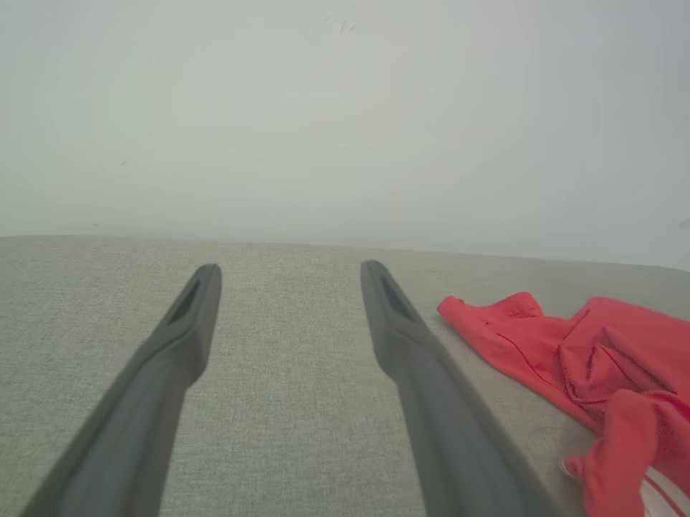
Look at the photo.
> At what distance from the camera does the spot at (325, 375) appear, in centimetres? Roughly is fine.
26 cm
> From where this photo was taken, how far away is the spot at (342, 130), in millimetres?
526 mm
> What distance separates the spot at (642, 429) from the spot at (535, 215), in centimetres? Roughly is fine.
52 cm
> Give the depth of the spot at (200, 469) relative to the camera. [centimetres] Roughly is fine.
19 cm
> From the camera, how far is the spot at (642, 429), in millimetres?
208 mm
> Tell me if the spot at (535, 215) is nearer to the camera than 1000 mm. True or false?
true
